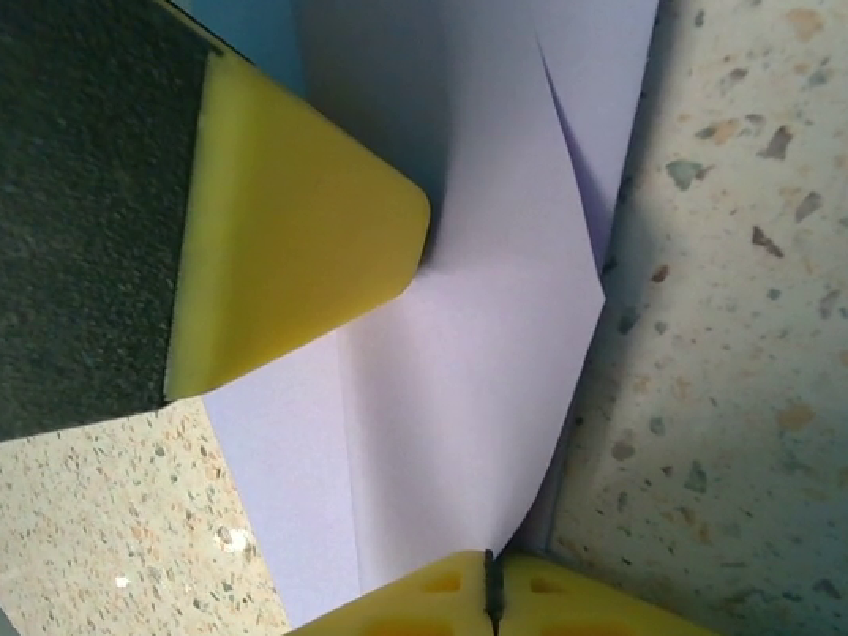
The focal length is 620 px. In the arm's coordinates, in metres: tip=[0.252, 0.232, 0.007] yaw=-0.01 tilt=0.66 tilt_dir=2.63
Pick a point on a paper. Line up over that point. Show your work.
Paper: at (387, 448)
Spot straight below the gripper: (507, 580)
Error right in the picture ≈ -0.021 m
Error up in the picture ≈ 0.018 m
Picture right, in the arm's axes = (cos(yaw), sin(yaw)) = (cos(-0.01), sin(-0.01)) = (1.000, -0.010)
Picture up, in the arm's axes = (-sin(yaw), cos(yaw)) = (0.010, 1.000)
Move = error right · picture right + error up · picture up = -0.021 · (1.000, -0.010) + 0.018 · (0.010, 1.000) = (-0.021, 0.018) m
New position = tip + move = (0.252, 0.232) + (-0.021, 0.018) = (0.231, 0.250) m
Length of the move = √((-0.021)² + 0.018²) = 0.028 m
Already lined up (within 0.02 m)? 0.028 ≥ 0.02, so no
